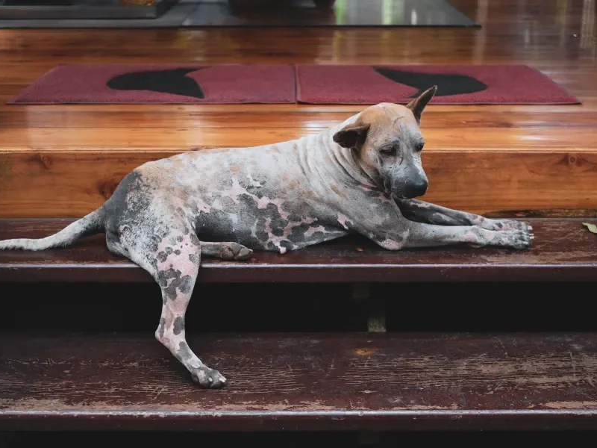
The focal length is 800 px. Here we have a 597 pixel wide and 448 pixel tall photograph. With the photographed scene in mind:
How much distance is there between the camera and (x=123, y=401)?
5.95ft

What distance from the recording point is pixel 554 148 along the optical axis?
2.36 m

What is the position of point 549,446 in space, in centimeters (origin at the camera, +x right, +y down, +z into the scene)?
(69, 61, 219)

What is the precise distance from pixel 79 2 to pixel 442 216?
11.9 feet

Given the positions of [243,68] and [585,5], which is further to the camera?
[585,5]

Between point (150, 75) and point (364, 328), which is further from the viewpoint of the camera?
point (150, 75)

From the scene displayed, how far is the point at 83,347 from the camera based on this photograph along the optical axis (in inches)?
80.4

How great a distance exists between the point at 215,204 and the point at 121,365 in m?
0.46

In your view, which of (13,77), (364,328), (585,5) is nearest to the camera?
(364,328)

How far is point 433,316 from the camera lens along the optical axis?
2449mm

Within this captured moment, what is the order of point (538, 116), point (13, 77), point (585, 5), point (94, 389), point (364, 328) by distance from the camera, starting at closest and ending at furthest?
point (94, 389) < point (364, 328) < point (538, 116) < point (13, 77) < point (585, 5)

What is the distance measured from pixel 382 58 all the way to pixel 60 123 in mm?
1737

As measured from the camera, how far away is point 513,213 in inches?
94.5

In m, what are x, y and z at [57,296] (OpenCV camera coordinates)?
(-0.72, 0.22, 2.40)

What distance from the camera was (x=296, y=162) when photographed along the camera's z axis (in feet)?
6.89

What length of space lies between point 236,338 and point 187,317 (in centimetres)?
36

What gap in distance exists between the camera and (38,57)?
12.4 feet

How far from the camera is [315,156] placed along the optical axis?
2088mm

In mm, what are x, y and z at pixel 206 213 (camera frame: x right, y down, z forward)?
(-235, -28, 2050)

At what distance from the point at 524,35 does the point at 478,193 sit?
2.52 m

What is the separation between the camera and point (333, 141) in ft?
6.65

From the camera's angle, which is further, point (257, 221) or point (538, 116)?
point (538, 116)

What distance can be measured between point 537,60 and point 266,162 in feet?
7.34
